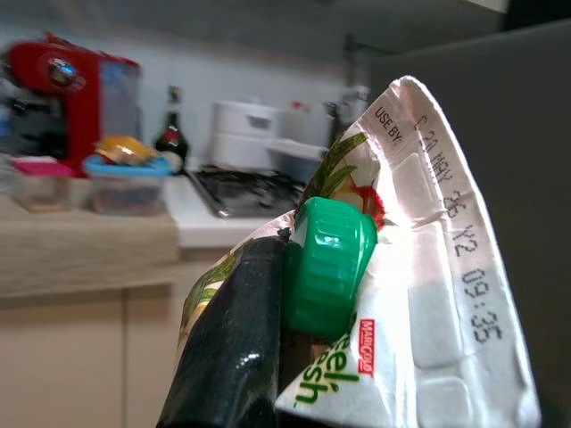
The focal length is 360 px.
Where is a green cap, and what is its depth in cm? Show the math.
Position in the image: (334, 238)
Opposite edges: (303, 332), (344, 203)
Size in the image = √((344 - 303)² + (332 - 203)²) = 135 px
Actual size ≈ 2.8 cm
Depth = focal length · actual size / size in the image = 360 · 2.8 / 135 = 7.5 cm
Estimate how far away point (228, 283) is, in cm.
6.6
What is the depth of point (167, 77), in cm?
96.2
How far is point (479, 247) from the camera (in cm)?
6.2
